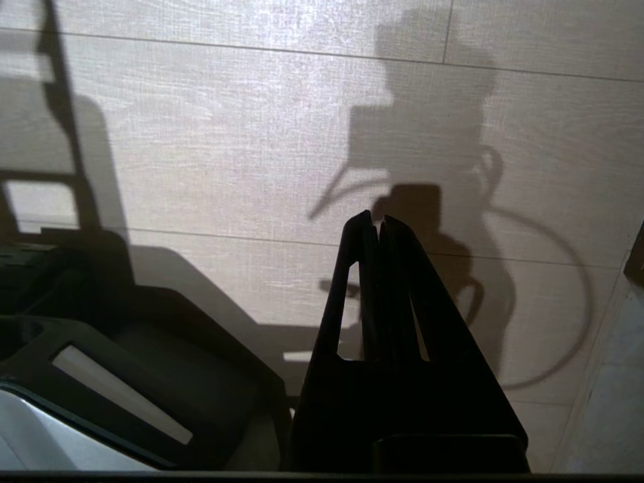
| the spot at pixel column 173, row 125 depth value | 45.4 cm |
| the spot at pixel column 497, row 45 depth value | 40.2 cm |
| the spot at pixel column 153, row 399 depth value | 34.5 cm |
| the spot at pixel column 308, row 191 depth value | 46.9 cm |
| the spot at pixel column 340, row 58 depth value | 41.8 cm |
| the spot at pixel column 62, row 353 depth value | 31.3 cm |
